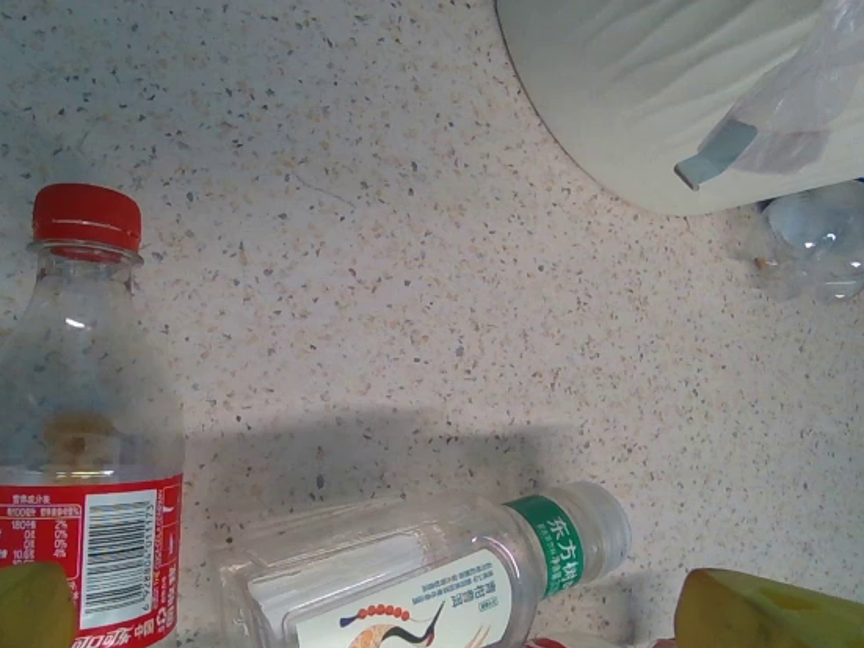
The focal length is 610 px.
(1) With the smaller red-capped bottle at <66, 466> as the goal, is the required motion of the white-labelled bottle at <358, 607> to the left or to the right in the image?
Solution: left
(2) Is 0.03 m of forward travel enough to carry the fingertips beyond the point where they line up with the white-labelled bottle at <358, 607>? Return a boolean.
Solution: false
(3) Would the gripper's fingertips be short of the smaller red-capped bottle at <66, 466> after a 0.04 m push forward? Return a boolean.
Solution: true
